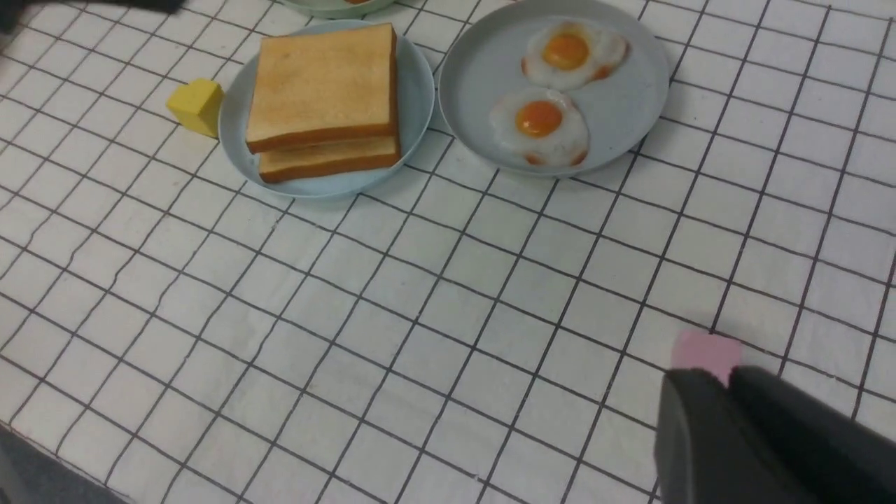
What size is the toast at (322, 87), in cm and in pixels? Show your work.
Real size ~ 11.9 cm
Edge pixels: (253, 96), (396, 79)
Size in pixels = sqrt((396 - 253)**2 + (96 - 79)**2) = 144 px
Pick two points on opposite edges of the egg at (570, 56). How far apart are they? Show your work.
Real size ~ 7.9 cm
Edge pixels: (527, 46), (616, 67)
Size in pixels = sqrt((616 - 527)**2 + (67 - 46)**2) = 91 px
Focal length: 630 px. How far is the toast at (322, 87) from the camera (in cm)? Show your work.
Depth = focal length * real size / size in pixels = 630 * 11.9 / 144 = 52.1 cm
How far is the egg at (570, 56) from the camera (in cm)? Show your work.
Depth = focal length * real size / size in pixels = 630 * 7.9 / 91 = 54.7 cm
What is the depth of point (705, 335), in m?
0.399
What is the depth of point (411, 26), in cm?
59.5
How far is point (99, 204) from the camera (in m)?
0.551
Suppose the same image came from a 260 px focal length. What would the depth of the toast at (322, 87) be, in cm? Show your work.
Depth = focal length * real size / size in pixels = 260 * 11.9 / 144 = 21.5 cm
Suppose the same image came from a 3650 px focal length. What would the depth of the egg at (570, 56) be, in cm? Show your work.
Depth = focal length * real size / size in pixels = 3650 * 7.9 / 91 = 316.9 cm
